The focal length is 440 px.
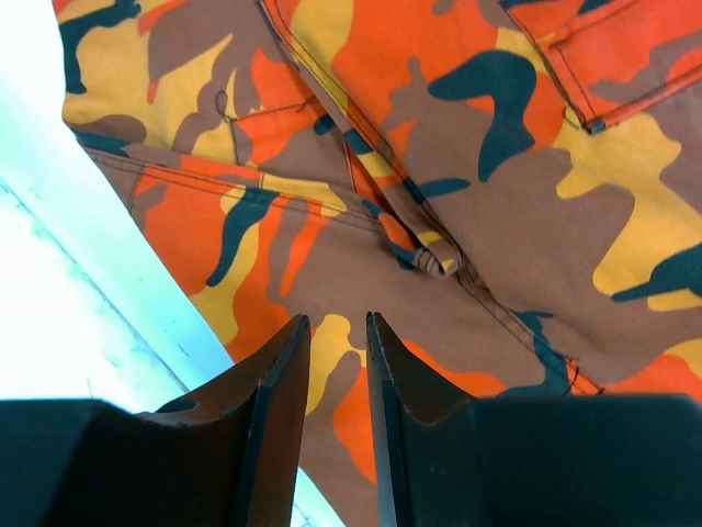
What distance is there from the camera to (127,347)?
1.004 ft

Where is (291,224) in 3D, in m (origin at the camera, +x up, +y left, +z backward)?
(0.026, 0.039, -0.273)

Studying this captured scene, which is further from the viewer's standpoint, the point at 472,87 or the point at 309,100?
the point at 309,100

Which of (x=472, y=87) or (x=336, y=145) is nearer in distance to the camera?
(x=472, y=87)

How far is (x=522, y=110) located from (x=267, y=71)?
15.3cm

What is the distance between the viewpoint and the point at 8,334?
1.045ft

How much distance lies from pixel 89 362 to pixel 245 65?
0.234 meters

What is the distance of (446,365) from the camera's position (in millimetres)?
262

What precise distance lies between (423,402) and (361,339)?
0.192 metres

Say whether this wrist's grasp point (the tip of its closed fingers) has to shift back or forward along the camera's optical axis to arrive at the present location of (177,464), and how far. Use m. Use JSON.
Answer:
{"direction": "back", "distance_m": 0.101}

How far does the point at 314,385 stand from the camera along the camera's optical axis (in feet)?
0.874

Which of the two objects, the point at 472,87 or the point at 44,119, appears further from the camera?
the point at 44,119

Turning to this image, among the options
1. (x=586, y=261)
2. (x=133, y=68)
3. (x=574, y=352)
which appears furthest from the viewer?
(x=133, y=68)

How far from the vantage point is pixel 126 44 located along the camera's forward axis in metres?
0.288

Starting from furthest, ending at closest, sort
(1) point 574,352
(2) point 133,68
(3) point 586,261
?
(2) point 133,68, (1) point 574,352, (3) point 586,261

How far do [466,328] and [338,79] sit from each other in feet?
0.523

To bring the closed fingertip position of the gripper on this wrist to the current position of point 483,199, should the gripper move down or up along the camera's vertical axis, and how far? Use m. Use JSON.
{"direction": "up", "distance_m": 0.052}

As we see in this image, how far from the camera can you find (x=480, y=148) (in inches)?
8.22

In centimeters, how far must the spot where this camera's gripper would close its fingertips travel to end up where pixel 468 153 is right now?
11.4

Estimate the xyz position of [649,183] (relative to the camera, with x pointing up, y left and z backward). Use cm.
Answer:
(4.0, -14.3, -20.7)

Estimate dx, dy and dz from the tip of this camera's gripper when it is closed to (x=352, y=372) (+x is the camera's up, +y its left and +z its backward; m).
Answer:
(-0.046, -0.005, -0.116)

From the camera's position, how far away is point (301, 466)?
271 mm

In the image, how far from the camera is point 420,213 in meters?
0.247

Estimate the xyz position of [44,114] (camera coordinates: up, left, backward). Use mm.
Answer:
(109, 222, -308)

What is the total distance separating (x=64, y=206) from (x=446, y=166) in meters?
0.272

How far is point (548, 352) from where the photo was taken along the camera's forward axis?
0.253 meters

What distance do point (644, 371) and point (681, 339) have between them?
30mm
